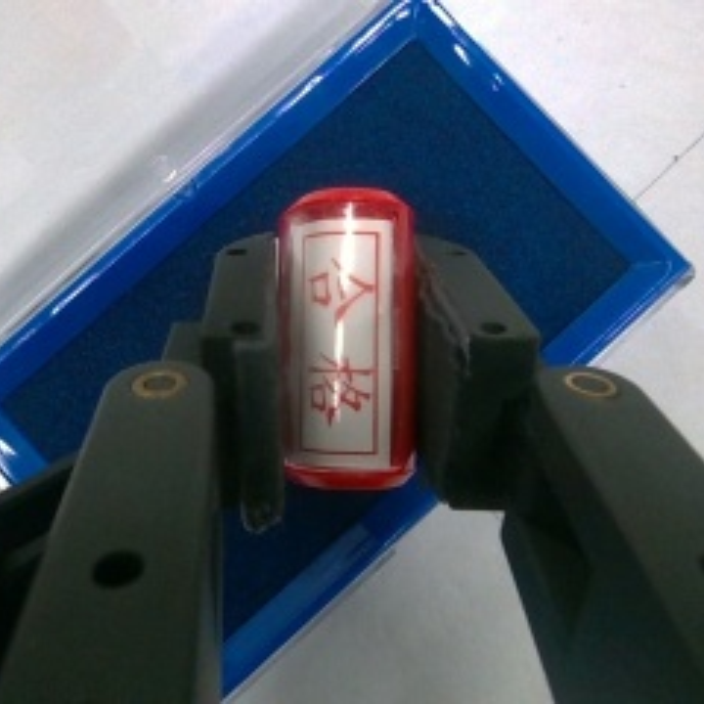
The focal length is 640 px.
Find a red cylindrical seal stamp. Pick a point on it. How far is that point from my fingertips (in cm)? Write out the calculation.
Where the fingertips would meet: at (324, 324), depth ≈ 10.8 cm
Red cylindrical seal stamp: at (344, 227), depth ≈ 10.2 cm
Ahead = object depth - fingertip depth = 10.2 - 10.8 = -0.6 cm
Right of the fingertips ≈ 0.3 cm
Down from the fingertips ≈ -1.5 cm
Distance = √(ahead² + right² + down²) = √((-0.6)² + 0.3² + (-1.5)²) = 1.6 cm
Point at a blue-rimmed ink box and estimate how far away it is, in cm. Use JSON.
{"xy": [412, 121], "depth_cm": 13.2}
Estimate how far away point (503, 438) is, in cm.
8.7
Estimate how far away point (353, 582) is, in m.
0.126
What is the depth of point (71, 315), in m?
0.129
